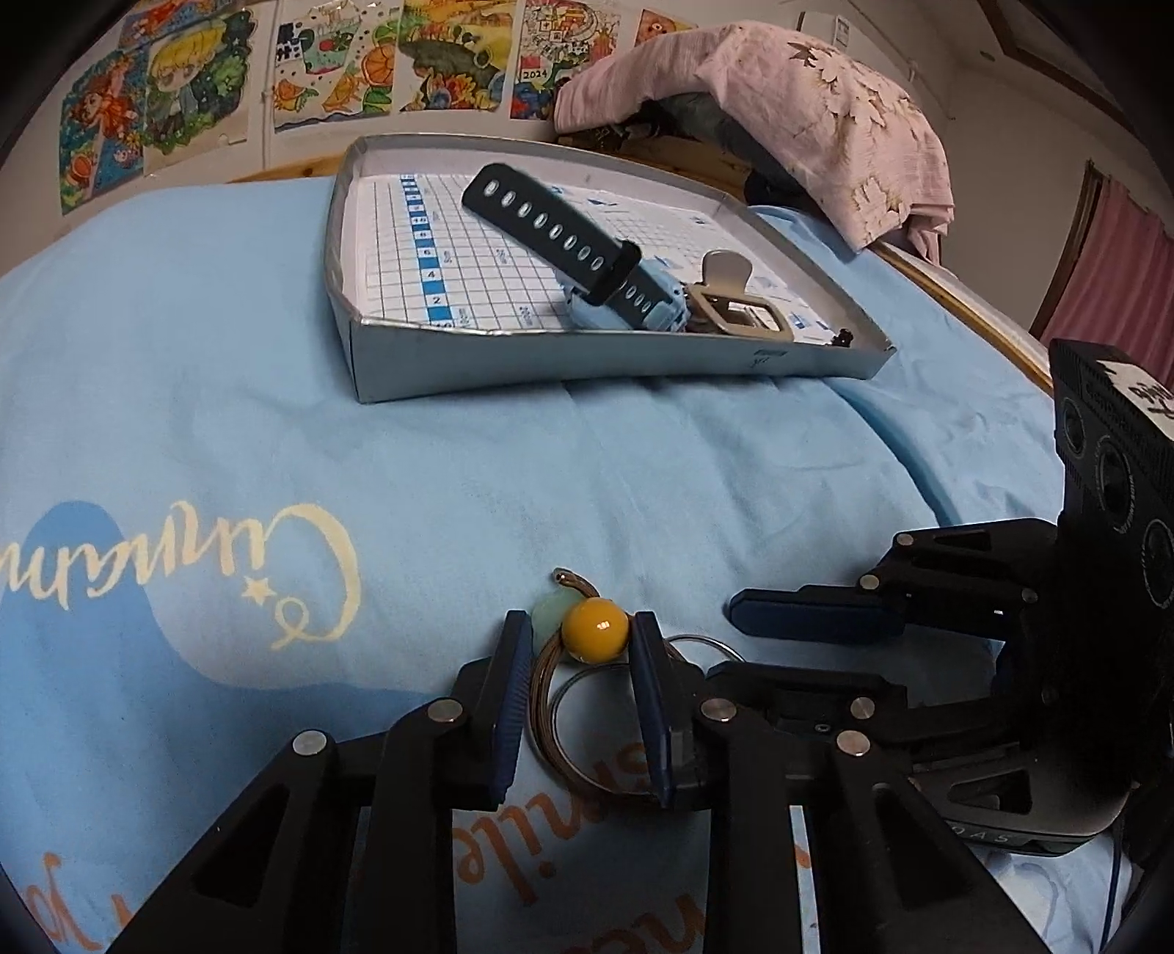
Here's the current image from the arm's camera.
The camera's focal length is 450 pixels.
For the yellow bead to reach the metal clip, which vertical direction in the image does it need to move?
up
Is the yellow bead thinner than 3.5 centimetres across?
yes
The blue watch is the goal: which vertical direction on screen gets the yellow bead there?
up
